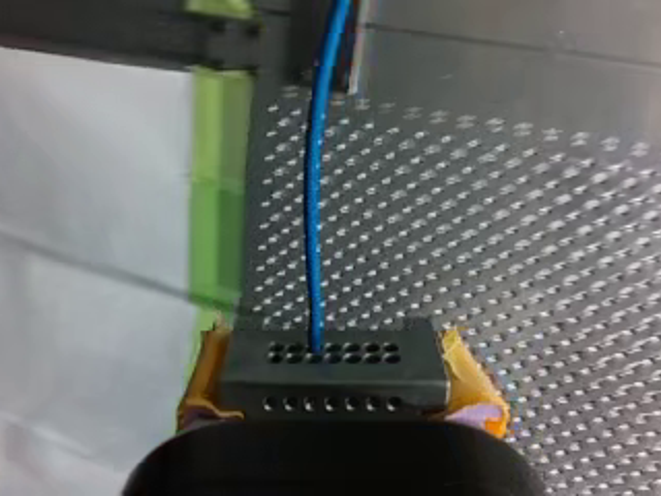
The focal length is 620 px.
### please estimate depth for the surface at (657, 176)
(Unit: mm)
I'd say 440 millimetres.

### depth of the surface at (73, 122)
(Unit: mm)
562 millimetres.

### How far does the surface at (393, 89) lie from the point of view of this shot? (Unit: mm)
About 472 millimetres.

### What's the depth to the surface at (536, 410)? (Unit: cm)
Maybe 51.9 centimetres.

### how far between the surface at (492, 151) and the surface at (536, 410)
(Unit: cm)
roughly 21.9 centimetres

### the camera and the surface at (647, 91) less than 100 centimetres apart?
yes

